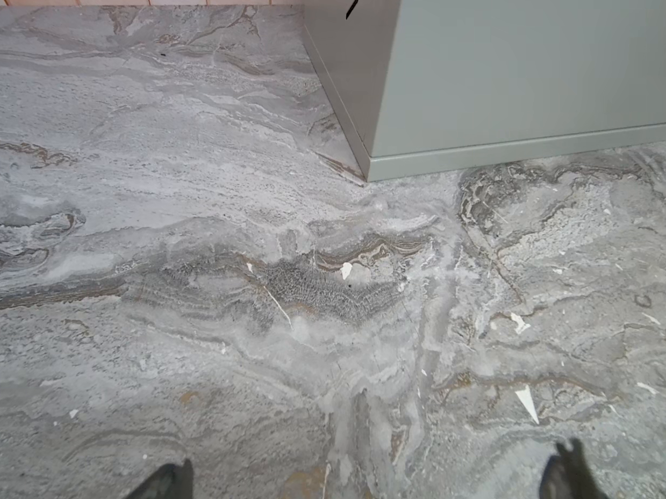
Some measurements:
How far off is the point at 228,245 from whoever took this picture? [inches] 9.7 inches
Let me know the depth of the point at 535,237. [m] 0.272 meters
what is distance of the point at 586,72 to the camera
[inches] 10.7 inches
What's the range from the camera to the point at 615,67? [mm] 276 millimeters
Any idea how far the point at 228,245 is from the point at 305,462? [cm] 13.5 centimeters
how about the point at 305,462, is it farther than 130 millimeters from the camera yes
